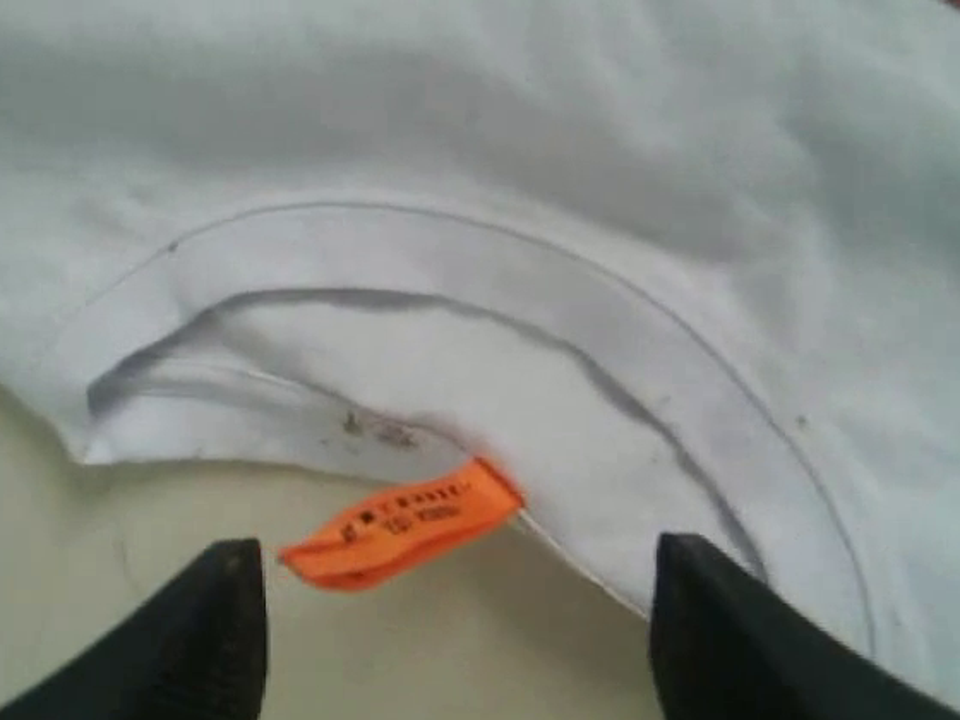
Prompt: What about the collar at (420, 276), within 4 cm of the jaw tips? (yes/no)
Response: No

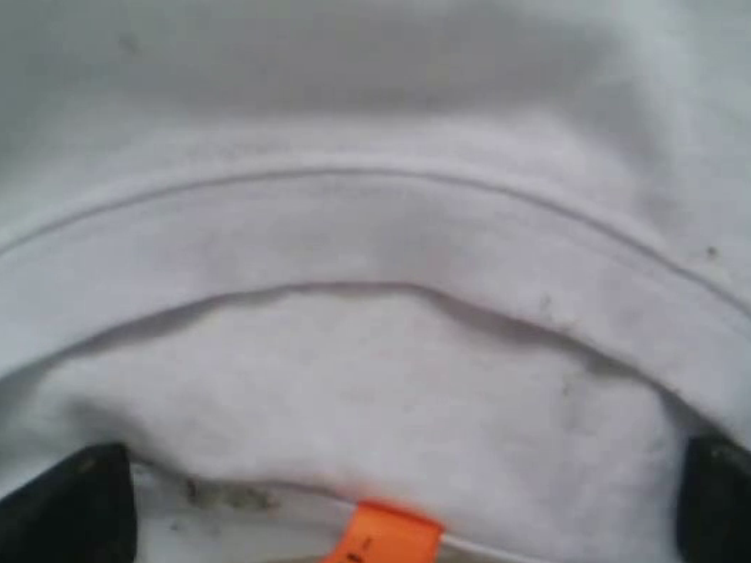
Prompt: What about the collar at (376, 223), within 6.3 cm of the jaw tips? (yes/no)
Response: Yes

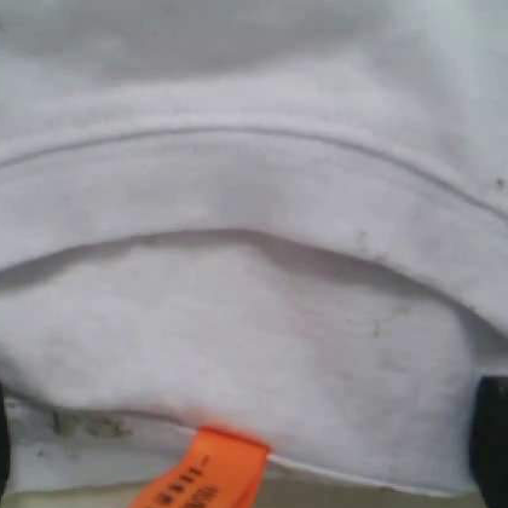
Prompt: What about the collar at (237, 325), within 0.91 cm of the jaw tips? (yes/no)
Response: No

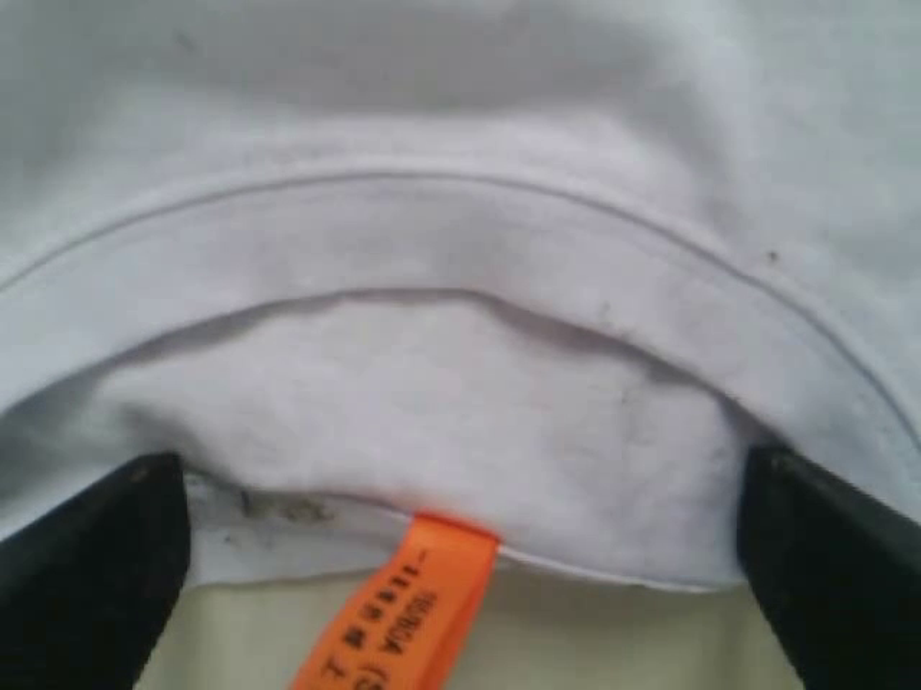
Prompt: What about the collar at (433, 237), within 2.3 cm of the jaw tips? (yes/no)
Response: No

